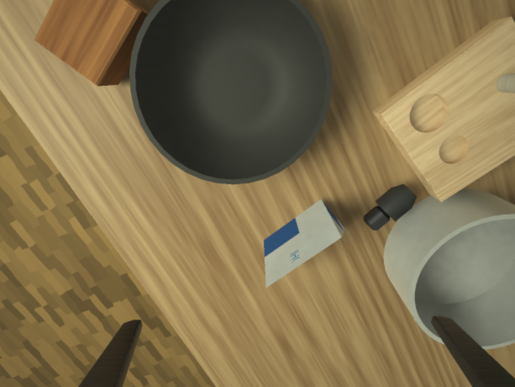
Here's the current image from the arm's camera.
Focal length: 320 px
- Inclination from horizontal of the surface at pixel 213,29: 35 deg
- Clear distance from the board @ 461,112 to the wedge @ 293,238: 5.8 cm
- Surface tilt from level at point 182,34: 47 deg
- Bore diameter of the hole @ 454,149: 1.7 cm
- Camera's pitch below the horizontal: 69 deg
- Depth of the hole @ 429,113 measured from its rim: 0.6 cm
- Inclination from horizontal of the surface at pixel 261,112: 0 deg
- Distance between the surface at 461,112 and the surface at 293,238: 12.1 cm
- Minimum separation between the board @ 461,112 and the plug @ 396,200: 1.0 cm
